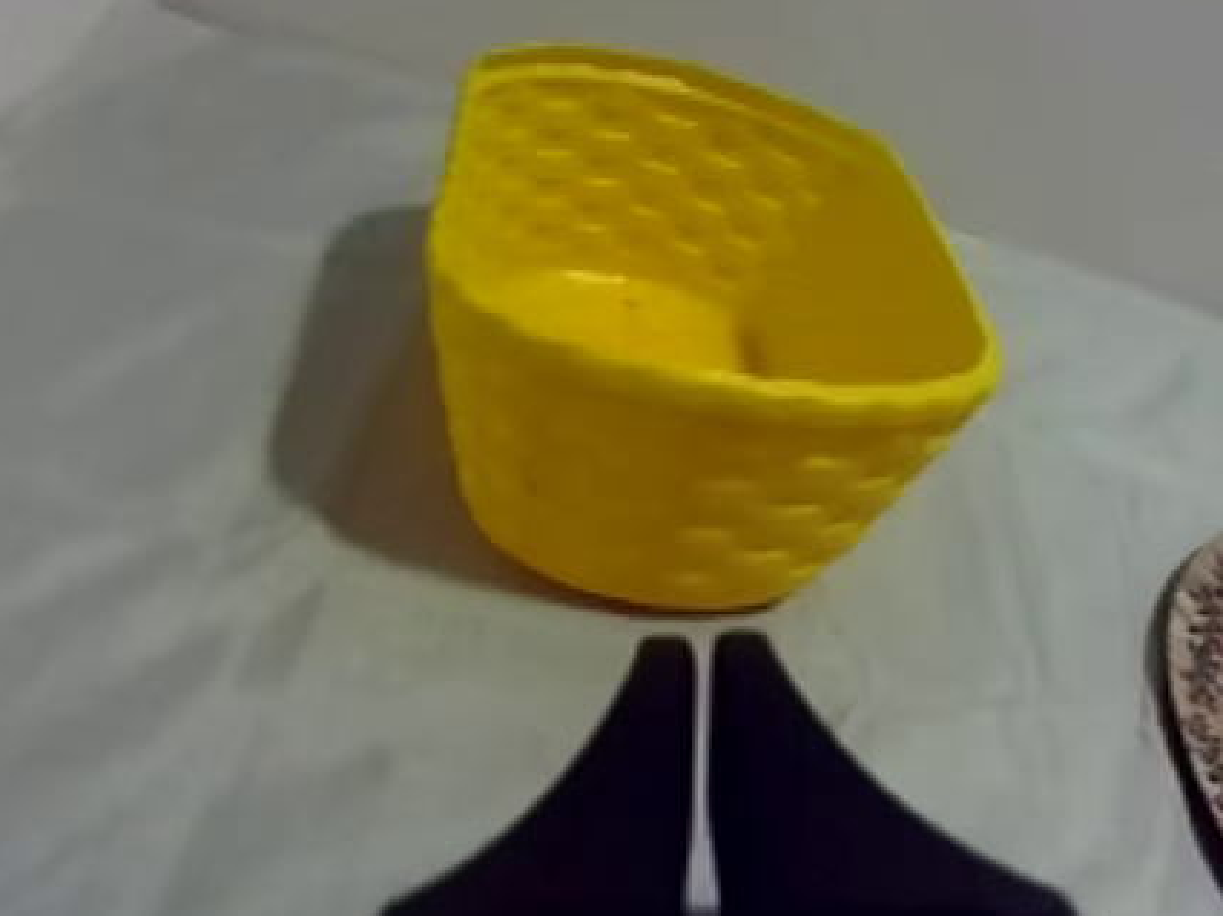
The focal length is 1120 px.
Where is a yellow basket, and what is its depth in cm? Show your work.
Pixel: (658, 435)
Opposite edges: (431, 281), (974, 404)
Size in pixels = sqrt((974 - 431)^2 + (404 - 281)^2) = 557 px
True size ≈ 16.4 cm
Depth = focal length * true size / size in pixels = 1120 * 16.4 / 557 = 33.0 cm
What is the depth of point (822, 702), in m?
0.374
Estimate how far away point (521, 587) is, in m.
0.376
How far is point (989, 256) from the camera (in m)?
0.694
